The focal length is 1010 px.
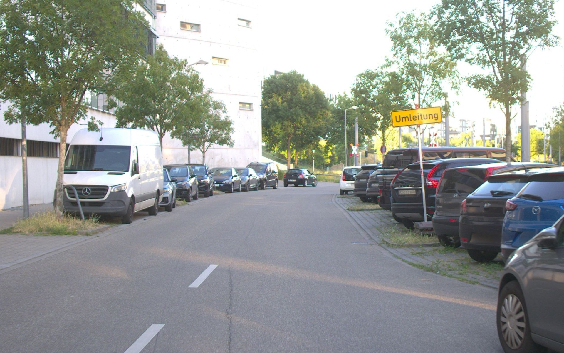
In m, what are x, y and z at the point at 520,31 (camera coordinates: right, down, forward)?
(5.19, -3.04, 21.76)

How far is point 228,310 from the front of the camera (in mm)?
10752

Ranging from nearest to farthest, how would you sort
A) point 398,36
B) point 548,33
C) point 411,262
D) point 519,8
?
point 411,262 → point 548,33 → point 519,8 → point 398,36

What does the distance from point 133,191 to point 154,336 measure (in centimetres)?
1712

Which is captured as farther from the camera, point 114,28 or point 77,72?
point 114,28

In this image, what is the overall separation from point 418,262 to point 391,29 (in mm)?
20784

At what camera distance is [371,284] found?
43.4 feet

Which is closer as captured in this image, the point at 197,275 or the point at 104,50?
the point at 197,275

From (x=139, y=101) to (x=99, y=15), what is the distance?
15762 mm

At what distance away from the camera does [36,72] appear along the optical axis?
2314 cm

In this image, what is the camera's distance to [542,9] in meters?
21.0

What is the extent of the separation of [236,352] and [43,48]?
15367 millimetres

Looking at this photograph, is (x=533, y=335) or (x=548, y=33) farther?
(x=548, y=33)

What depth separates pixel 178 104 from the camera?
37480mm

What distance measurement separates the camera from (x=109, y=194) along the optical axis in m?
25.6

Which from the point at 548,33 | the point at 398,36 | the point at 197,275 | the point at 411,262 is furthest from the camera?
the point at 398,36

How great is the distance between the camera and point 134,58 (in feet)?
76.2

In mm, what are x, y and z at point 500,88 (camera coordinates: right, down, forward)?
(4623, -1756, 21074)

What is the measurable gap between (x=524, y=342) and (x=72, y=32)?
643 inches

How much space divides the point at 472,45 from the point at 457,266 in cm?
753

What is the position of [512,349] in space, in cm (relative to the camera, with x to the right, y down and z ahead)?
(183, 138, 791)

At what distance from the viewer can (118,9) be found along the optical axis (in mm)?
22418

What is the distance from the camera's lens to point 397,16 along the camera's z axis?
1419 inches
